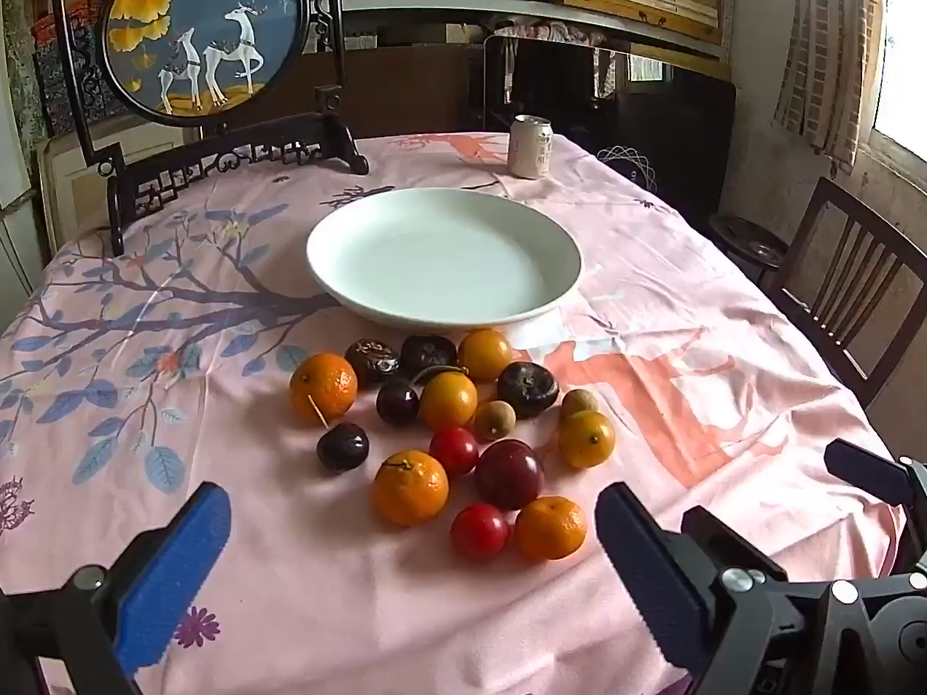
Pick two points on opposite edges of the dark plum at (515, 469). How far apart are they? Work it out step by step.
Real size ≈ 3.7 cm
Edges: (479, 494), (536, 456)
Size in pixels = sqrt((536 - 479)^2 + (494 - 456)^2) = 69 px
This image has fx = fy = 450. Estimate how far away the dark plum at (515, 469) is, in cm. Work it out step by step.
Distance from the camera = focal length * real size / size in pixels = 450 * 3.7 / 69 = 24.1 cm
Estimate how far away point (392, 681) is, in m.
0.147
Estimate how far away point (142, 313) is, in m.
0.387
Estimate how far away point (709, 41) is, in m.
1.042
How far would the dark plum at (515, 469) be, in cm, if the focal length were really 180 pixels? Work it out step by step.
Distance from the camera = focal length * real size / size in pixels = 180 * 3.7 / 69 = 9.7 cm
